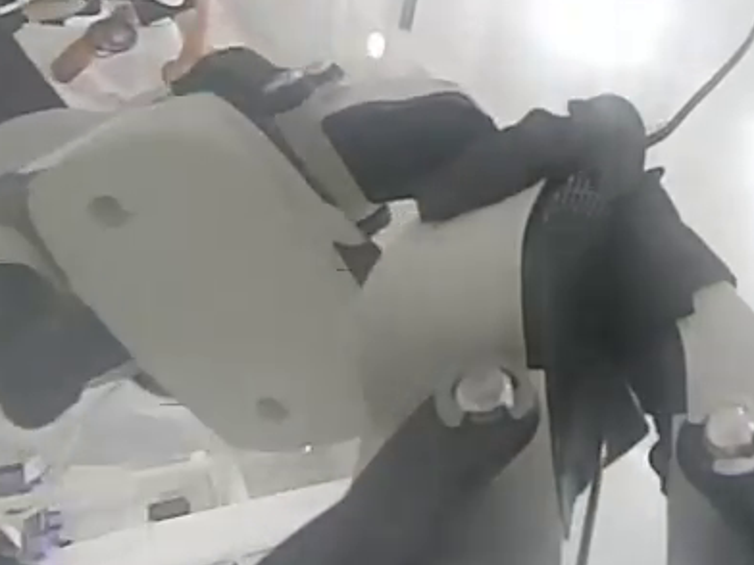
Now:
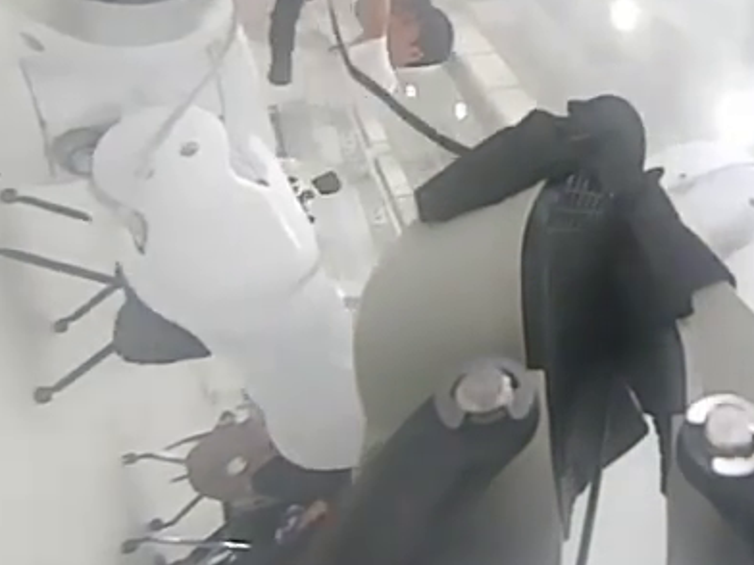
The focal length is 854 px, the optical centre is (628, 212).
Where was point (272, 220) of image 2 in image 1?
moved
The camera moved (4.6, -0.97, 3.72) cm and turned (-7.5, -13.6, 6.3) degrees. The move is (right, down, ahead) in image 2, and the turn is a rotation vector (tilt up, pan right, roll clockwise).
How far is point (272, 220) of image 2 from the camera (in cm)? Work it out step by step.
Match in image 1: it moved, so can't triangulate
Depth ≈ 38.9 cm
